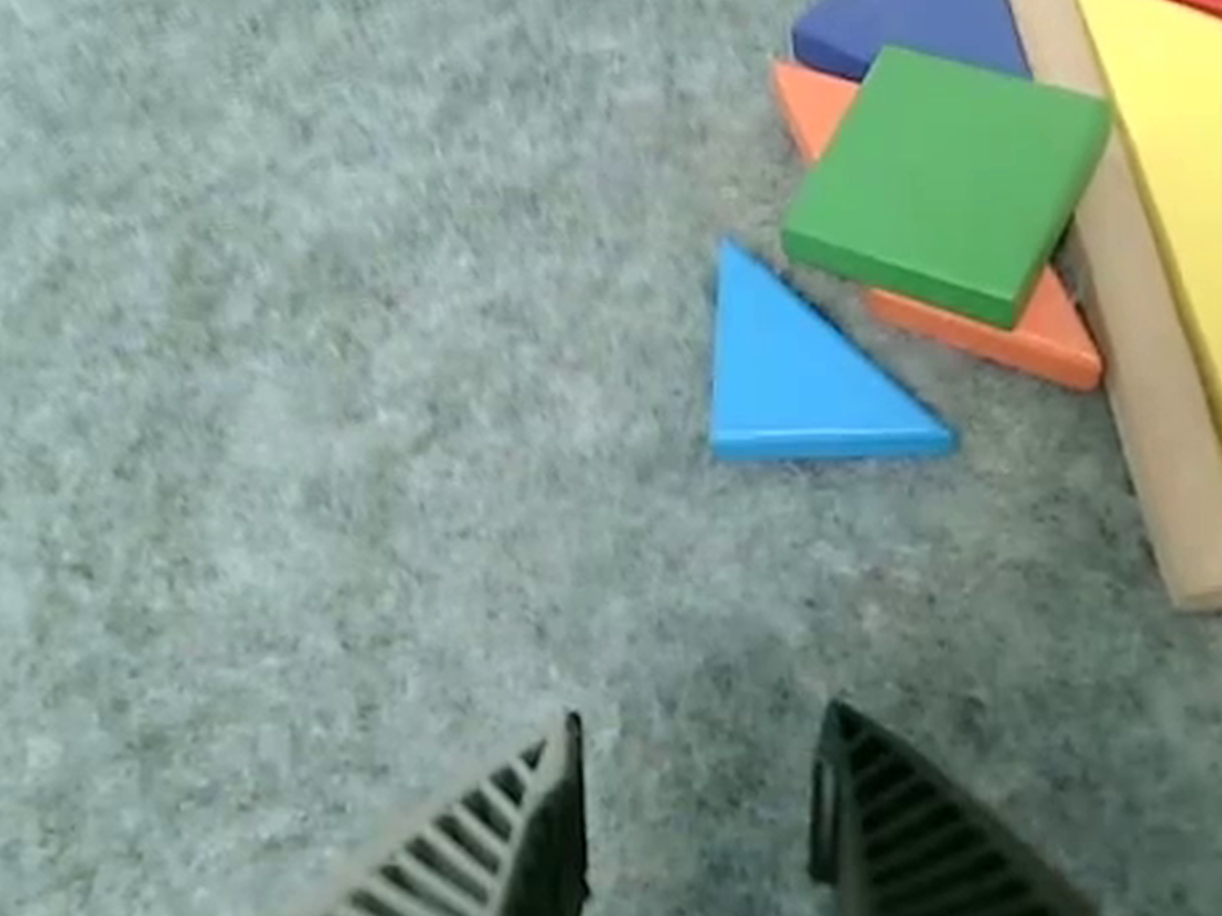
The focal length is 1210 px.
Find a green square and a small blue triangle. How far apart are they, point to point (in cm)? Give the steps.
Green square: at (946, 185), depth ≈ 16.3 cm
Small blue triangle: at (800, 392), depth ≈ 16.1 cm
Offset across the image ≈ 3.4 cm
Depth offset = 16.3 − 16.1 = 0.2 cm
Total distance = √(offset across the image² + depth offset²) = √(3.4² + 0.2²) = 3.4 cm
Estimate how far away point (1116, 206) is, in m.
0.161
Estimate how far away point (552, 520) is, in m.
0.164
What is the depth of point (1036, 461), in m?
0.158
